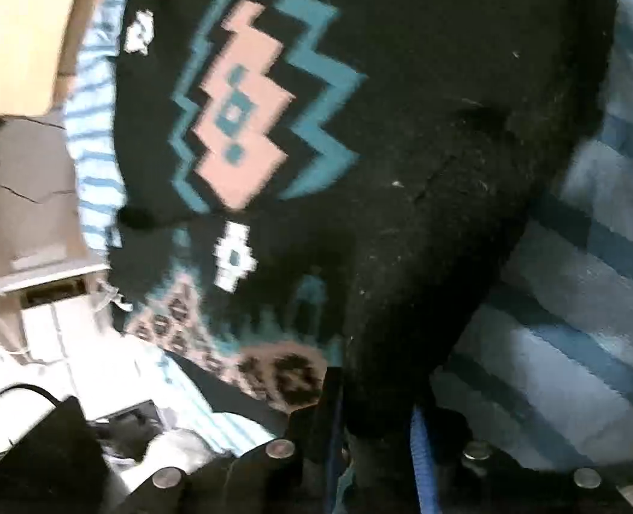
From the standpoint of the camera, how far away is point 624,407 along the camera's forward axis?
95mm

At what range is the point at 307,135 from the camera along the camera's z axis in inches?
7.06

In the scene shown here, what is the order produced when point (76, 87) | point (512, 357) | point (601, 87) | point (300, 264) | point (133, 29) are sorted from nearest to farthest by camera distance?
1. point (601, 87)
2. point (512, 357)
3. point (300, 264)
4. point (133, 29)
5. point (76, 87)

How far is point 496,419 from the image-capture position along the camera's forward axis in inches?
5.47

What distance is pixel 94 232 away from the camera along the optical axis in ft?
1.500

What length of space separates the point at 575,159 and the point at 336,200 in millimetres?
107

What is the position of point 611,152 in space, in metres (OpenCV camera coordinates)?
(0.098, -0.038, 0.092)

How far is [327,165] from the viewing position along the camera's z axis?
0.174 meters

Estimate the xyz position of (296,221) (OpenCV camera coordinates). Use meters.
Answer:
(-0.011, -0.019, 0.194)

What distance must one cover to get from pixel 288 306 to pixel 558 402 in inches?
5.77

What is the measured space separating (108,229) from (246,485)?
427mm

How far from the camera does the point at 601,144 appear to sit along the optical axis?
94 mm

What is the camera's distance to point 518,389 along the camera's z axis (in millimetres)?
130

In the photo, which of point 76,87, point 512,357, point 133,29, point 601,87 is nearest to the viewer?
point 601,87

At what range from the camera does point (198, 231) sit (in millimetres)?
263

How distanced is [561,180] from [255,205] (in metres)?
0.163

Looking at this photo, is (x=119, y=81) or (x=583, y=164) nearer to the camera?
(x=583, y=164)

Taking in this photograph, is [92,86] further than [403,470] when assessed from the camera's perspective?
Yes

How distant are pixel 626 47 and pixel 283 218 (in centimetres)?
18.1

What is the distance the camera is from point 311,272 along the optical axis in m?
0.192

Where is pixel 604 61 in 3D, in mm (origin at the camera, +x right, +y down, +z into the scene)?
(95, -70, 84)

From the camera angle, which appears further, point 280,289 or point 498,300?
point 280,289

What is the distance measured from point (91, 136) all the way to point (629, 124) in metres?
0.537
